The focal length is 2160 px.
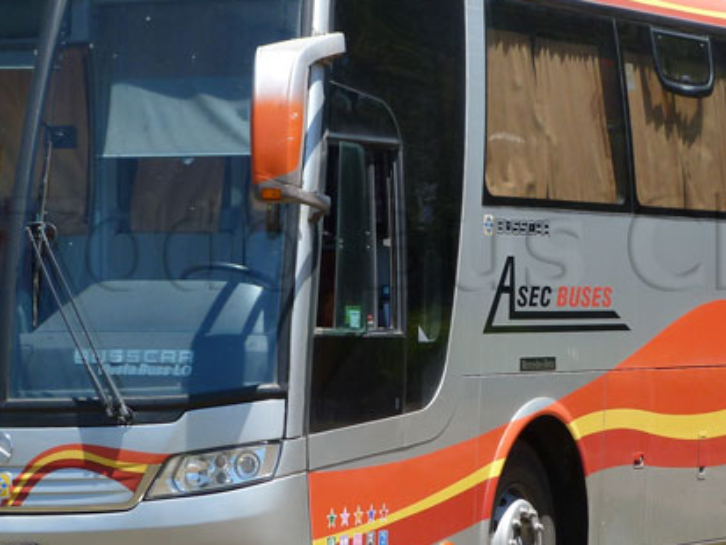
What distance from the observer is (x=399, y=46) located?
1038 centimetres

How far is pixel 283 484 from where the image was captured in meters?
9.40

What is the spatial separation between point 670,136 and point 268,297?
13.1 ft

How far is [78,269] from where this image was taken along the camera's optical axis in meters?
9.57

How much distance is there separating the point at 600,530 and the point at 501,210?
203cm

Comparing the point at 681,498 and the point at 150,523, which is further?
the point at 681,498

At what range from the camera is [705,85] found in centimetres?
1308

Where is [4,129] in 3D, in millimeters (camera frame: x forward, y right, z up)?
(9883, -1640, 656)

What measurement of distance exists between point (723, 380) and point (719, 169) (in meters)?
1.29

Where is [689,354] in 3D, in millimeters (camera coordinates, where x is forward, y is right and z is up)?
(12850, 1951, -488)

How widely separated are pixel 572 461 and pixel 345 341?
239cm

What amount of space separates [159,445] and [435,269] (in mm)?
1846

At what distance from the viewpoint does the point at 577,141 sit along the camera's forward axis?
11723 mm

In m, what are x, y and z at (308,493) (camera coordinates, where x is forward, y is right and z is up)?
(9.52, -0.24, -0.97)

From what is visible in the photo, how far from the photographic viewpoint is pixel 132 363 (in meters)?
9.42

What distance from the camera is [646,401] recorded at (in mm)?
12383

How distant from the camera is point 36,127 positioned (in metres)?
9.77

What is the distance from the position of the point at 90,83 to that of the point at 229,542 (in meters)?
2.18

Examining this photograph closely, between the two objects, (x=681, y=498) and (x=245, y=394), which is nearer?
(x=245, y=394)

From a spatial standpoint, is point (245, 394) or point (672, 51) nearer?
point (245, 394)

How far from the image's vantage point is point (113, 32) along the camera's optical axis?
9.91m
